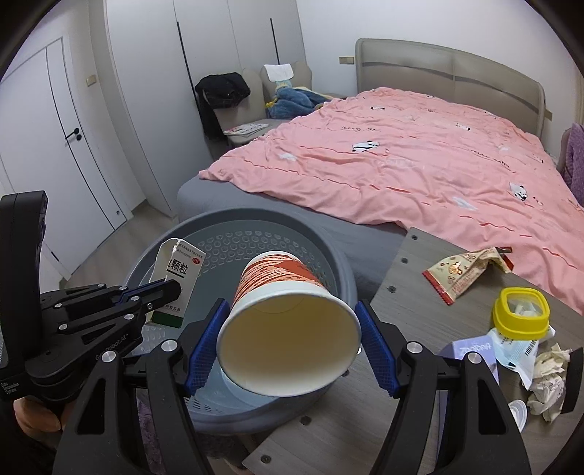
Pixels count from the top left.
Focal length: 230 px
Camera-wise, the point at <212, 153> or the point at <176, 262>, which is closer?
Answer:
point at <176, 262>
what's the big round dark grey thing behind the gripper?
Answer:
a basin or tub
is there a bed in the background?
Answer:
yes, there is
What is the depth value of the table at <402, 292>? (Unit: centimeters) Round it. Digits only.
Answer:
20
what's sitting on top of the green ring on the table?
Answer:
the ring is yellow, not green, and nothing is on top of it
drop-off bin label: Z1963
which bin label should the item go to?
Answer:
Z1963
